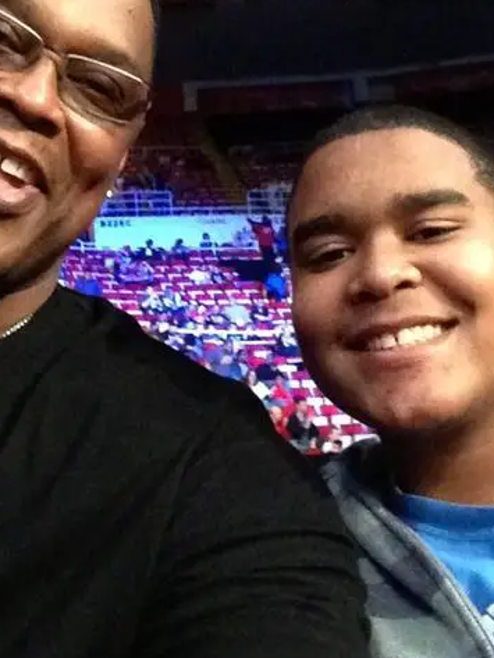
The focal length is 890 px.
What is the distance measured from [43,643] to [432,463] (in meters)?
0.52

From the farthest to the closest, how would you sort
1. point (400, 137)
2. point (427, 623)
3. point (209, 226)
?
point (209, 226) → point (400, 137) → point (427, 623)

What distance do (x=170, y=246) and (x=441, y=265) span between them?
7.73 m

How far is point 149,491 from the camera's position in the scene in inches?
34.8

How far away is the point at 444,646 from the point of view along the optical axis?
38.2 inches

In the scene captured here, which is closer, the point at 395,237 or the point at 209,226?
the point at 395,237

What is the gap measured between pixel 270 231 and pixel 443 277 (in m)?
8.05

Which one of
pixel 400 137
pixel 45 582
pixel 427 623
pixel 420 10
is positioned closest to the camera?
pixel 45 582

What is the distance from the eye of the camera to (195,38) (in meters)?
11.0

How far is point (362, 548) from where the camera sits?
1.08 metres

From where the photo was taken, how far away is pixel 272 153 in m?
10.8

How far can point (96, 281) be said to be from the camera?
8202 millimetres

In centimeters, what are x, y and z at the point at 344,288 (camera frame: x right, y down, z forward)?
(12, -5, 111)

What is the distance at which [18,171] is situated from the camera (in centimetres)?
104

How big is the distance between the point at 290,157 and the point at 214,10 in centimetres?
216

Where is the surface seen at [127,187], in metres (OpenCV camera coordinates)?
(-1.28, -1.52, 9.36)

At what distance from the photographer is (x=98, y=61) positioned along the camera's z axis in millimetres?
1077

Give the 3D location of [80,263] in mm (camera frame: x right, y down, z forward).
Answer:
(-1556, -611, 8216)

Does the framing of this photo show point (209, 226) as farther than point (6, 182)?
Yes

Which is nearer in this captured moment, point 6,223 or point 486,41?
point 6,223

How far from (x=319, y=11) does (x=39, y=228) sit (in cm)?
1069

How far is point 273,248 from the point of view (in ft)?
29.3

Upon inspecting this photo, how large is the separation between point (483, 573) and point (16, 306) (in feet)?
2.03
